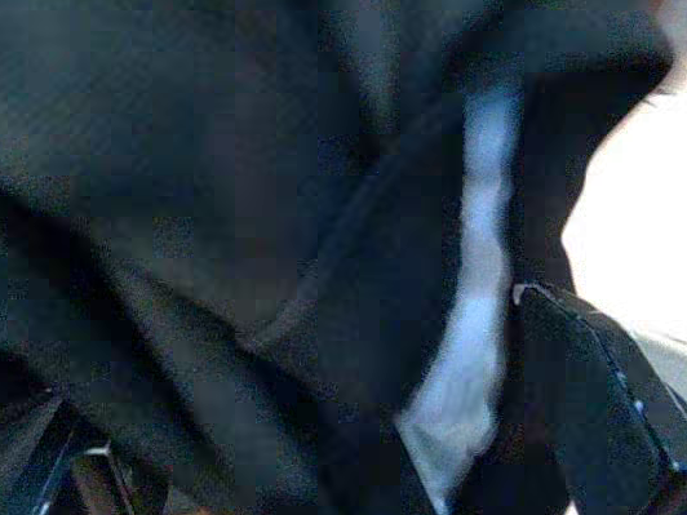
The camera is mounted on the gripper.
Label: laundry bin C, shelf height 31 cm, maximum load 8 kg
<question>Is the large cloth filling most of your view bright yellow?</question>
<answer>No, it's black or very dark</answer>
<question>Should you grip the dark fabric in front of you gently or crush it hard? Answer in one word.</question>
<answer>Gently</answer>
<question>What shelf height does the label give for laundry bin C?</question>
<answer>31 cm</answer>
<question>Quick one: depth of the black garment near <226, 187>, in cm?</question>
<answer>6.4</answer>
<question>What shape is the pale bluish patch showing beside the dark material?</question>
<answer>A long, narrow strip</answer>
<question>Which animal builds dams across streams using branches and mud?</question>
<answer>The beaver</answer>
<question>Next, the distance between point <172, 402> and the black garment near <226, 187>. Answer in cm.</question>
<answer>3.3</answer>
